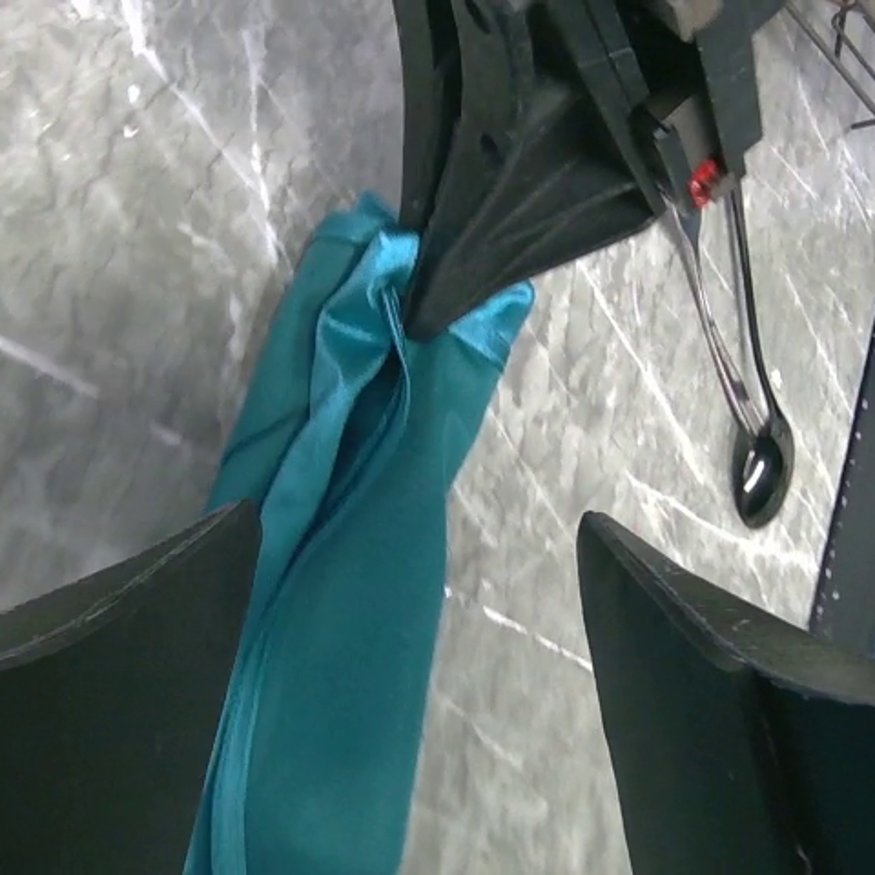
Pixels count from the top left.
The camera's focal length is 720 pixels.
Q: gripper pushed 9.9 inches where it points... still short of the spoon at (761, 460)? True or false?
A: false
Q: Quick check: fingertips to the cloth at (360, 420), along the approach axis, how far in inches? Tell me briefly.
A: Something like 1.9 inches.
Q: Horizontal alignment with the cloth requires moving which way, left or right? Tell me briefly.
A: For the cloth, it's left.
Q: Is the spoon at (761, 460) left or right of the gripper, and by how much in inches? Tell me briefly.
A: I'd say 6.0 inches right.
